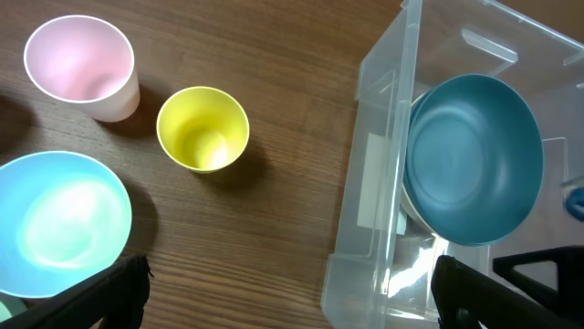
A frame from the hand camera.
<question>With the camera looking straight north, which compass direction, east or west, leads from the pink cup at (81, 67) toward the yellow cup at (203, 128)?</question>
<answer>East</answer>
<question>Which half of the picture would contain the part of the light blue bowl at (58, 224), left or right, after a flip that keeps the left and right edges where they are?</question>
<answer>Left</answer>
<question>If a tool must reach the pink cup at (81, 67) from the side not facing the yellow cup at (203, 128), is that right or left, from the camera's view?</question>
<answer>Left</answer>
<question>Which side of the light blue bowl at (58, 224) do I nudge, left or right, so it ends up farther from the middle of the image?</question>
<answer>Right</answer>
